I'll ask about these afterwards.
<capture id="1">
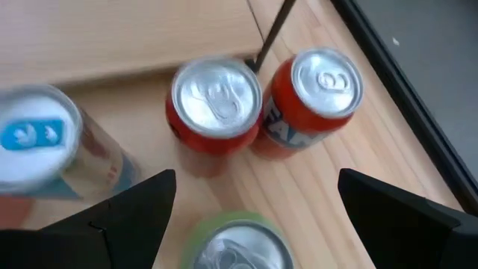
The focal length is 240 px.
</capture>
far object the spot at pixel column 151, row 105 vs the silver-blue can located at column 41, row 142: the spot at pixel column 151, row 105
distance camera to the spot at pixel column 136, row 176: 0.229 m
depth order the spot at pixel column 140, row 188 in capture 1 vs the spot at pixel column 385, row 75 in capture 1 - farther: the spot at pixel column 385, row 75 in capture 1
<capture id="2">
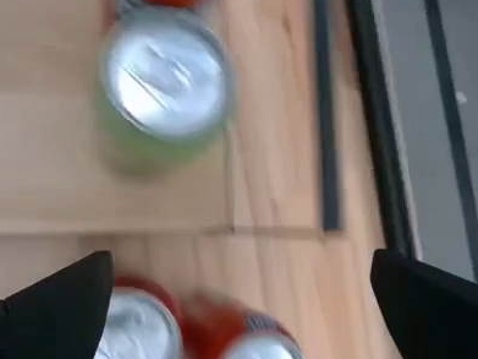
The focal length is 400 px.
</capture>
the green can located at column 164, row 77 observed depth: 0.164 m
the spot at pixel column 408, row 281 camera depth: 0.092 m
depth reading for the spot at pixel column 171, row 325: 0.195 m
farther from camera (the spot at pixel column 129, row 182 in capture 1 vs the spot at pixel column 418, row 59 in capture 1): the spot at pixel column 418, row 59 in capture 1
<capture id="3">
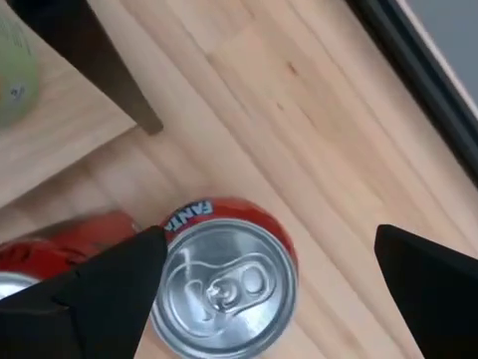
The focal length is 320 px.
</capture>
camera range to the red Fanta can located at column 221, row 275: 0.114 m
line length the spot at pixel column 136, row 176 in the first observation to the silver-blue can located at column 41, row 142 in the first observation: 0.130 m
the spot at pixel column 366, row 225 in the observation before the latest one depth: 0.385 m
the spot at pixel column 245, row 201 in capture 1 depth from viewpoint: 0.245 m
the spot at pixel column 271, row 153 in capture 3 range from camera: 0.238 m
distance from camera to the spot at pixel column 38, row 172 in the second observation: 0.255 m
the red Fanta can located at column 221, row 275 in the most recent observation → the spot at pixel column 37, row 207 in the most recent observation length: 0.170 m
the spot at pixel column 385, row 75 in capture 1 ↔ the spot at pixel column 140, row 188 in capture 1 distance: 0.350 m
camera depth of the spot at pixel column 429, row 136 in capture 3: 0.252 m
